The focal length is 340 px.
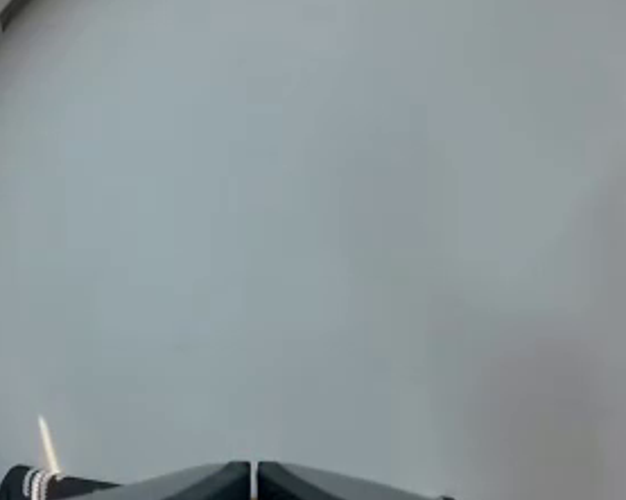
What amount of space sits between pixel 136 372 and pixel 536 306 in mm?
877

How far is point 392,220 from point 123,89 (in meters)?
0.809

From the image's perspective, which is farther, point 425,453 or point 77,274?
point 77,274

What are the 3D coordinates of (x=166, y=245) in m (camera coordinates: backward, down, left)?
(-0.751, -0.015, 0.342)

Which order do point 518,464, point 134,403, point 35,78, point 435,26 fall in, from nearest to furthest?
point 518,464 < point 435,26 < point 134,403 < point 35,78

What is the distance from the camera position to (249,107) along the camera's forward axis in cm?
72.4

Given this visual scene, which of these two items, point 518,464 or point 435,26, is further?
point 435,26

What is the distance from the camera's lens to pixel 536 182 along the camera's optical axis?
1.847ft

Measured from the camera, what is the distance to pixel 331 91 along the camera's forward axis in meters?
0.676

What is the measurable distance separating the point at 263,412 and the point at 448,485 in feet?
1.294

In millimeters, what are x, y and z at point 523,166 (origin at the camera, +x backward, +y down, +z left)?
(-571, -149, -370)

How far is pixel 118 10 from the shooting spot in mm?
878

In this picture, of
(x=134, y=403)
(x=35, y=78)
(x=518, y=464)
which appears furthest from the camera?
(x=35, y=78)

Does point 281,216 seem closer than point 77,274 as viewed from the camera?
Yes

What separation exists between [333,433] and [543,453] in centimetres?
39.8

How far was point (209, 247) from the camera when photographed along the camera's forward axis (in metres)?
0.721

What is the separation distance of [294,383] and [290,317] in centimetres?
13.3

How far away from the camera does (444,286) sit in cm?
59.4

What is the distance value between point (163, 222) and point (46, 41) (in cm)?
103.4

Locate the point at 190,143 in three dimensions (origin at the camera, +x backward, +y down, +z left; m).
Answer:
(-0.756, -0.255, 0.279)

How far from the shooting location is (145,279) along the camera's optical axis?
76.0 cm

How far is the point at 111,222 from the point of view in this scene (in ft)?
2.636

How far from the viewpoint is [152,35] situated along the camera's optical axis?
825mm
